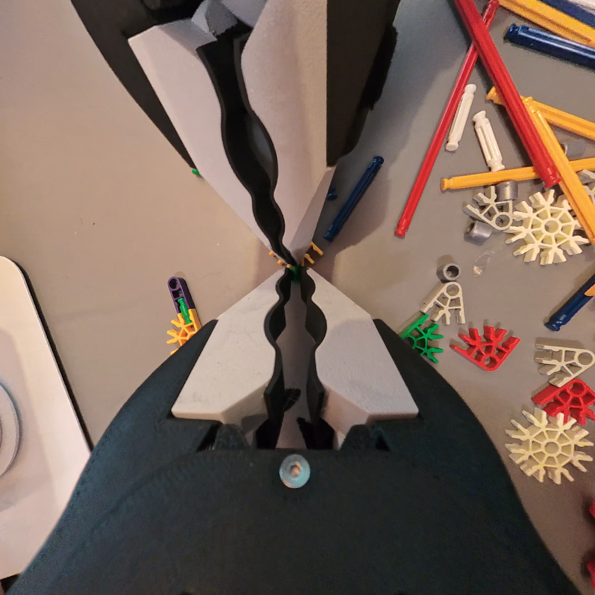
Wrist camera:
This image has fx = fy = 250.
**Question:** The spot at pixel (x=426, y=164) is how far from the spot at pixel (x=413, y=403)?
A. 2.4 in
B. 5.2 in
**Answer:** B

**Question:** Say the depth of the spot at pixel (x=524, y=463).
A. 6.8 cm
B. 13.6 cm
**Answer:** B

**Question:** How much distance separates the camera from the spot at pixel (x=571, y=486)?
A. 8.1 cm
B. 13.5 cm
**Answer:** B

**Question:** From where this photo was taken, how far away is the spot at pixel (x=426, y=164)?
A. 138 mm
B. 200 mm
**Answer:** A

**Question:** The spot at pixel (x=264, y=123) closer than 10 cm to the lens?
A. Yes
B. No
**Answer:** A

